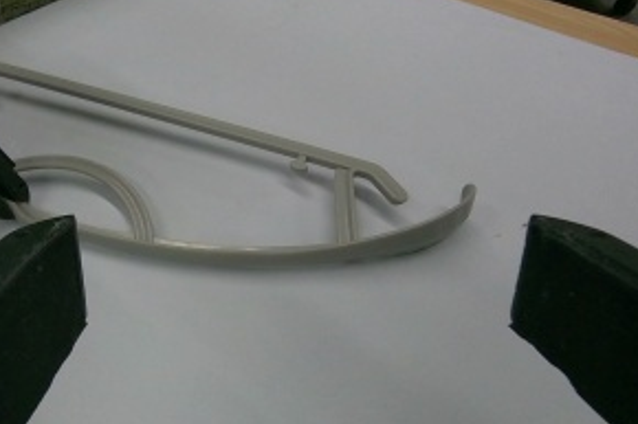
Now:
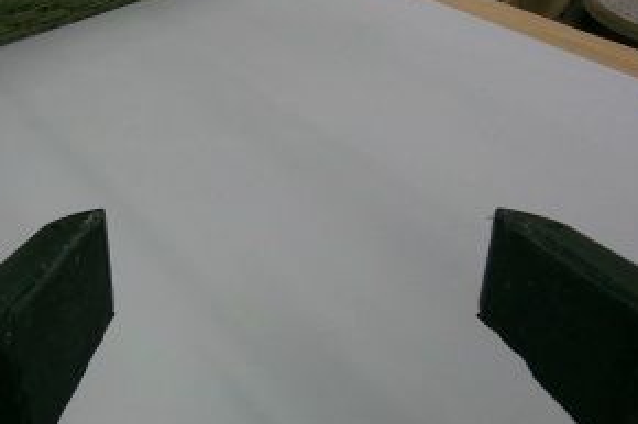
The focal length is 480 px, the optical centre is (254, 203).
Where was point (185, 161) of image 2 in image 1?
[130, 155]
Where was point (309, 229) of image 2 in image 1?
[254, 210]
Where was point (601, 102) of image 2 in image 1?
[525, 58]
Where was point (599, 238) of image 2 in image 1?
[524, 190]
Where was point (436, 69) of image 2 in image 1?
[370, 39]
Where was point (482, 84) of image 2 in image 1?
[415, 51]
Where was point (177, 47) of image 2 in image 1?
[114, 39]
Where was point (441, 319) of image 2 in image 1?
[381, 282]
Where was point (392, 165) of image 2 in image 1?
[331, 140]
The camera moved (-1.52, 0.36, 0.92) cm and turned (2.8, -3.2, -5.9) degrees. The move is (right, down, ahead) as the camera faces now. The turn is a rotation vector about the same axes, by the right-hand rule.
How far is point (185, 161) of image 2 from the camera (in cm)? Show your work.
Same point in image 1: (130, 155)
Lens distortion: small
Corrected for the turn = (130, 155) rotated by (-2.8, 3.2, 5.9) degrees = (163, 168)
Shift in x = 163 - 185 = -22 px
Pixels from centre = 163 - 254 = -91 px
Depth = (focal length × move right - pixels from centre × move ahead) / shift = (480 × (-1.52) - (-91) × 0.92) / (-22) = (-729.6 - (-83.72)) / (-22) = -645.88 / (-22) = 29.4 cm
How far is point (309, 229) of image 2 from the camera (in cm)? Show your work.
Same point in image 1: (254, 210)
Lens distortion: small
Corrected for the turn = (254, 210) rotated by (-2.8, 3.2, 5.9) degrees = (279, 235)
Shift in x = 279 - 309 = -30 px
Pixels from centre = 279 - 254 = 25 px
Depth = (focal length × move right - pixels from centre × move ahead) / shift = (480 × (-1.52) - 25 × 0.92) / (-30) = (-729.6 - 23) / (-30) = -752.6 / (-30) = 25.1 cm
